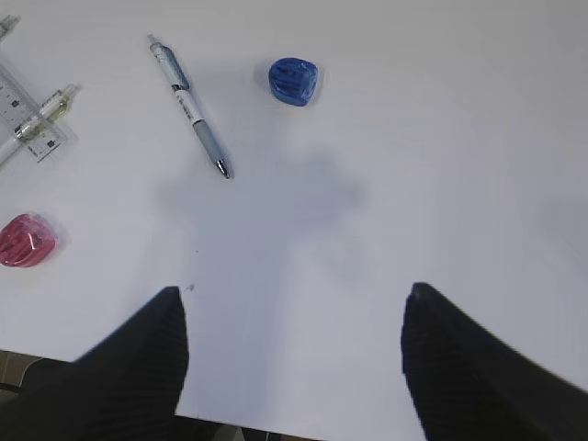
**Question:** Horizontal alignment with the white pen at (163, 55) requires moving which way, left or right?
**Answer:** Left

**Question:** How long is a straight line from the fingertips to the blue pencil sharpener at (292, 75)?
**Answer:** About 299 mm

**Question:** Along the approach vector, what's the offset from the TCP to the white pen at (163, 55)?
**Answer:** About 319 mm

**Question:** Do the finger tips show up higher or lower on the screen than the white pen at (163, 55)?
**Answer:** Lower

